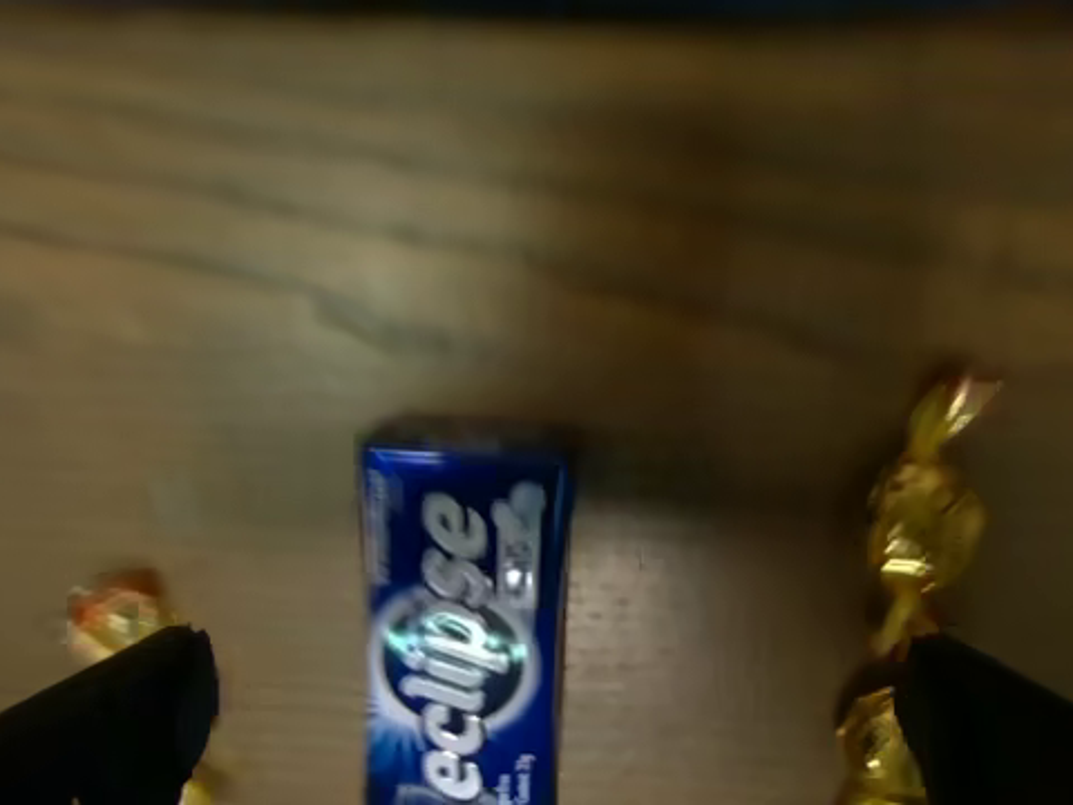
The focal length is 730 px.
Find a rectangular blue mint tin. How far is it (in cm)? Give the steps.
Position in the image: (466, 481)
Edges: (369, 611), (562, 611)
Size in the image = 562 - 369 = 193 px
Actual size: about 3.4 cm
Distance = focal length * actual size / size in the image = 730 * 3.4 / 193 = 12.9 cm
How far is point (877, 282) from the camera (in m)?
0.14
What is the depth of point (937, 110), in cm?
13.4
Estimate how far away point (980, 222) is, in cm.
13.7
